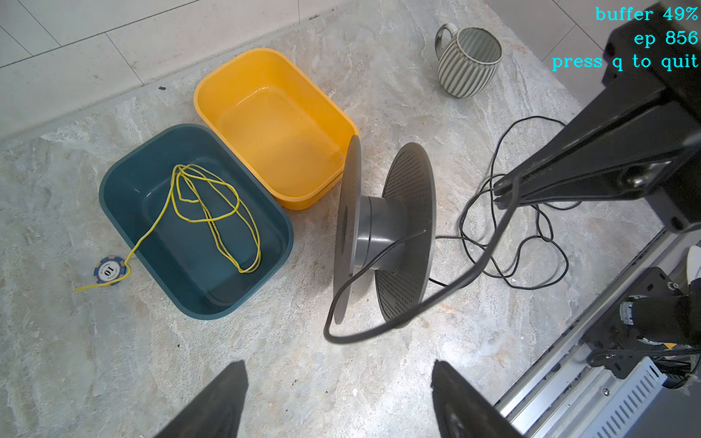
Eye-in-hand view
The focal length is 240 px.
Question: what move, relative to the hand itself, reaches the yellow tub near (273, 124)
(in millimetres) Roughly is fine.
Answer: 109 to the left; 54 up; 404 forward

